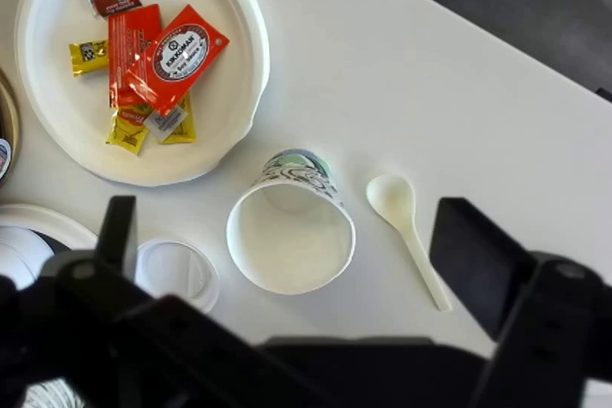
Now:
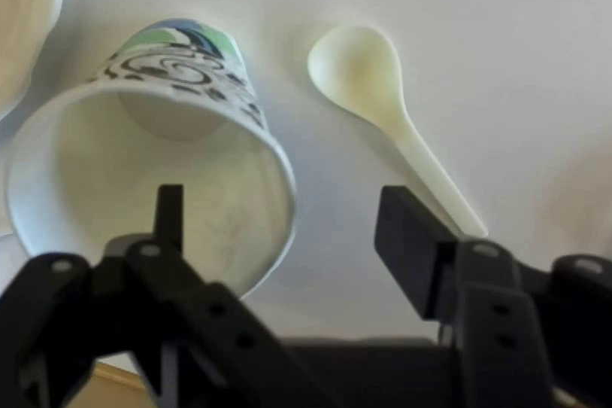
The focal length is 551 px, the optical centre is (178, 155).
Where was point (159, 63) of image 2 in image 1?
[305, 175]
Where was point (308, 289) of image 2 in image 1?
[337, 321]
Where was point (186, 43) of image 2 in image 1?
[312, 166]
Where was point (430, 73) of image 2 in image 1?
[431, 209]
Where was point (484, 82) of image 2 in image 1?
hidden
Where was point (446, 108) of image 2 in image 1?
hidden
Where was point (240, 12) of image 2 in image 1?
[336, 154]
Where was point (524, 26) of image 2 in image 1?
[483, 196]
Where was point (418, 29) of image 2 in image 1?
[428, 185]
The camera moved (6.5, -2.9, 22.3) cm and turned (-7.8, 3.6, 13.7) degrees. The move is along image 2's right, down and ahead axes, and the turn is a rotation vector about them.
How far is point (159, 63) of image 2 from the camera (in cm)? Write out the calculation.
Same point in image 1: (305, 175)
Lens distortion: small
With the camera's turn undone = (305, 175) rotated by (7.8, -3.6, -13.7) degrees = (262, 74)
Parallax in x = 262 − 159 = 103 px
Pixels from centre = 262 − 178 = 84 px
Depth = (focal length × move right − pixels from centre × move ahead) / parallax = (551 × 6.5 − 84 × 22.3) / 103 = (3581.5 − 1873.2) / 103 = 1708.3 / 103 = 16.6 cm
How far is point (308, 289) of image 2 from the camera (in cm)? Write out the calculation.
Same point in image 1: (337, 321)
Lens distortion: small
With the camera's turn undone = (337, 321) rotated by (7.8, -3.6, -13.7) degrees = (321, 204)
Parallax in y = 204 − 289 = -85 px
Pixels from centre = 204 − 155 = 49 px
Depth = (focal length × move down − pixels from centre × move ahead) / parallax = (551 × (-2.9) − 49 × 22.3) / (-85) = (-1597.9 − 1092.7) / (-85) = -2690.6 / (-85) = 31.7 cm
